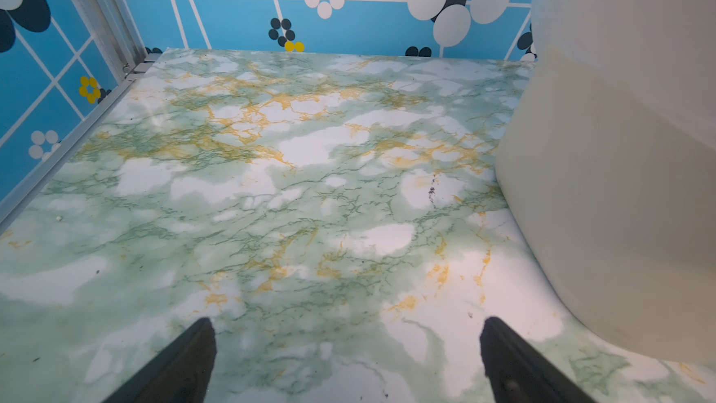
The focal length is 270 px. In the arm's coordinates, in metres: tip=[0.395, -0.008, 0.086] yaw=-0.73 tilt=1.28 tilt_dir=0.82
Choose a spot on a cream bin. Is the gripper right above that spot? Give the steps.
Cream bin: pixel (616, 159)
Where the gripper would land: (334, 384)
Gap right in the picture: about 0.131 m
Gap up in the picture: about 0.066 m
Picture right, in the arm's axes = (cos(yaw), sin(yaw)) = (cos(-0.73), sin(-0.73)) = (0.745, -0.667)
Picture up, in the arm's axes = (-sin(yaw), cos(yaw)) = (0.667, 0.745)
Move = gap right * picture right + gap up * picture up = 0.131 * (0.745, -0.667) + 0.066 * (0.667, 0.745) = (0.142, -0.038) m
New position = tip + move = (0.395, -0.008) + (0.142, -0.038) = (0.537, -0.046) m
Distance to move = sqrt(0.142^2 + (-0.038)^2) = 0.147 m
Lined up (within 0.02 m)? 0.147 >= 0.02, so no
